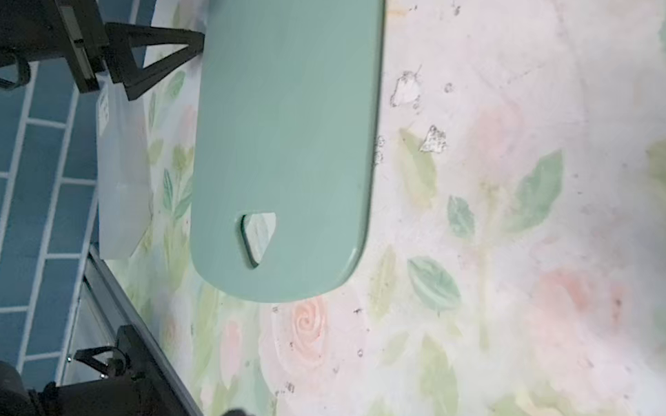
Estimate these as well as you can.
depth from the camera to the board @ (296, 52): 32.1 cm.
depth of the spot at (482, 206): 18.9 cm.
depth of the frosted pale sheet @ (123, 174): 56.4 cm.
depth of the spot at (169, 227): 47.9 cm.
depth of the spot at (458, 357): 19.7 cm.
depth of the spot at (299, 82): 31.4 cm.
